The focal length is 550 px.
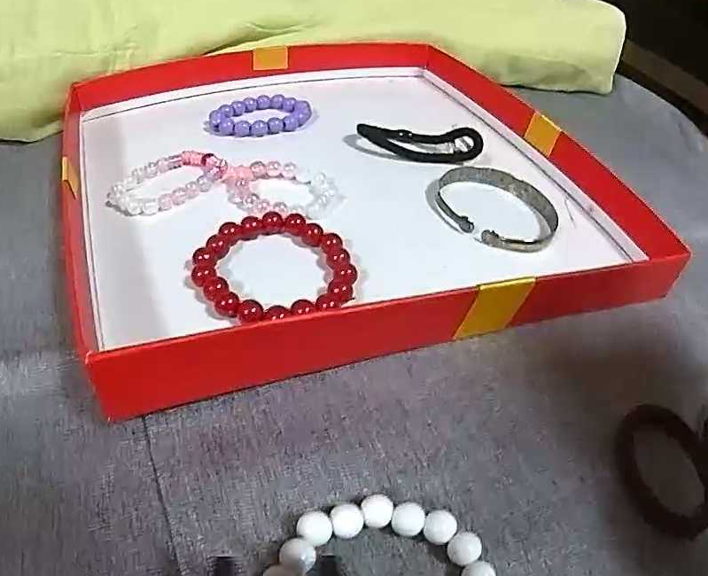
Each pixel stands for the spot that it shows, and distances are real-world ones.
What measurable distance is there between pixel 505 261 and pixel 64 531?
202 mm

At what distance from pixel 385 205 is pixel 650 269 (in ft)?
0.41

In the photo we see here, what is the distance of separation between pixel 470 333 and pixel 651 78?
0.89 m

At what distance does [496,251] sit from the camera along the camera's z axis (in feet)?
0.80

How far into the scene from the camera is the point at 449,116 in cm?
35.7

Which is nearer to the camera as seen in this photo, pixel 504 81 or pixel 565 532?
pixel 565 532

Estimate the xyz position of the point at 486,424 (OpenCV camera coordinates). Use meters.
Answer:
(0.045, 0.043, 0.174)

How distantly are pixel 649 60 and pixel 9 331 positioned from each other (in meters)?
1.01

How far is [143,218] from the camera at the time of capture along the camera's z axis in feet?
0.77

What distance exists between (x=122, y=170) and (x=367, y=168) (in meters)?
0.13

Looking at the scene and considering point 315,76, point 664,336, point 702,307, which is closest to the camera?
point 664,336

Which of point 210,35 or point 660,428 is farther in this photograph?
point 210,35

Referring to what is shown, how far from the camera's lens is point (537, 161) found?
324 millimetres

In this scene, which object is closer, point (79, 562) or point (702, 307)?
point (79, 562)

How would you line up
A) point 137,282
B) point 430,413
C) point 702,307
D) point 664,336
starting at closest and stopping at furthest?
point 430,413 < point 137,282 < point 664,336 < point 702,307

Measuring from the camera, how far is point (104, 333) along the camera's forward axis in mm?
179

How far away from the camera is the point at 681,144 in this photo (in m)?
0.48

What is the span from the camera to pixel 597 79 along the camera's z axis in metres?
0.50

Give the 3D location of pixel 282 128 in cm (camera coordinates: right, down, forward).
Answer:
(-3.8, -9.4, 30.6)

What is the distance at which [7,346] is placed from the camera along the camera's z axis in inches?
6.97

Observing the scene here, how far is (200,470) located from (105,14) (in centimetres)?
32.1

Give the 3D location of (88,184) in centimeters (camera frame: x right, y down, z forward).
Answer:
(-13.3, -6.0, 25.7)

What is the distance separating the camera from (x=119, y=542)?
0.13 m
